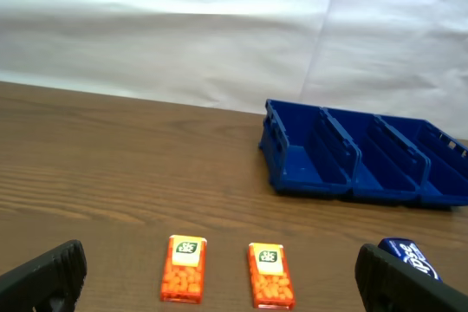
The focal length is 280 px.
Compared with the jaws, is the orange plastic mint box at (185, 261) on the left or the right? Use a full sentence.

To center on the orange plastic mint box at (185, 261), the arm must translate left.

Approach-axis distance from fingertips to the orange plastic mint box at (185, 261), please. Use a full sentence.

The orange plastic mint box at (185, 261) lies ahead of the gripper tips, along the gripper axis, by 12.5 cm.

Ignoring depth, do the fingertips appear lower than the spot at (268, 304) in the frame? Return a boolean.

False.

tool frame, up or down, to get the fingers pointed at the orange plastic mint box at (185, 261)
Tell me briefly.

It's down.

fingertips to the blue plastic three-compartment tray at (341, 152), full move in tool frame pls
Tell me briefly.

It's 15.8 cm right, 9.7 cm down and 29.4 cm forward.

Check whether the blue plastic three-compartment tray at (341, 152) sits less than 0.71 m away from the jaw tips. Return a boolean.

true

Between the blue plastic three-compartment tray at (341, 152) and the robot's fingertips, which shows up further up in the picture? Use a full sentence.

The blue plastic three-compartment tray at (341, 152) is further up in the picture.

